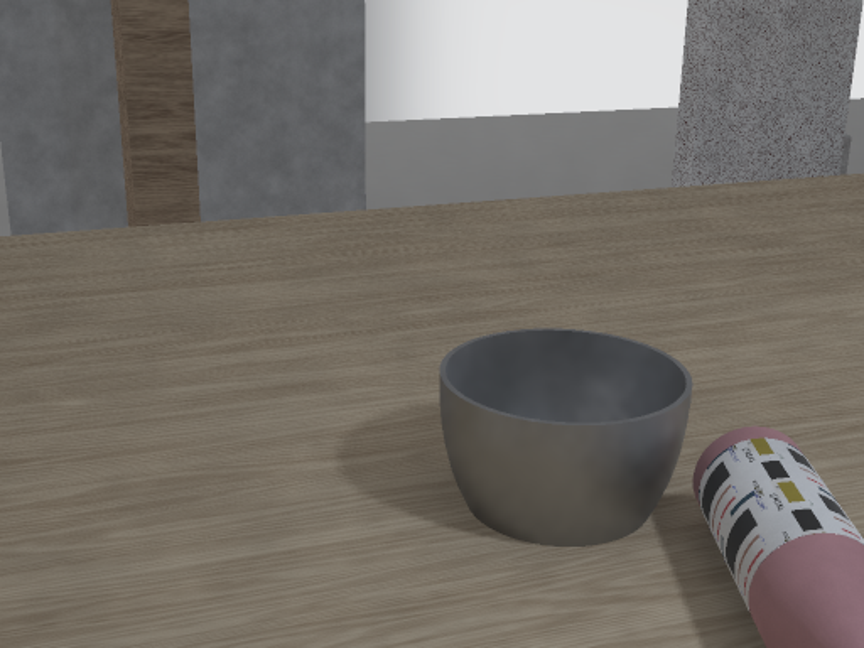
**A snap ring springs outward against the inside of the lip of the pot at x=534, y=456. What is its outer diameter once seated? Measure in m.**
0.137 m

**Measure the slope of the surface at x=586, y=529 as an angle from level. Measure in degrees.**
69 degrees

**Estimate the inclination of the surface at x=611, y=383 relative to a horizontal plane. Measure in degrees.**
83 degrees

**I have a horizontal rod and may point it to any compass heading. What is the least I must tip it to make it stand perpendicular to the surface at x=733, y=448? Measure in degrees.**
59 degrees

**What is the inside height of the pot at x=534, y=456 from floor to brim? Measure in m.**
0.079 m

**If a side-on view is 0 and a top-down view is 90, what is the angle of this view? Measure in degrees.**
20 degrees

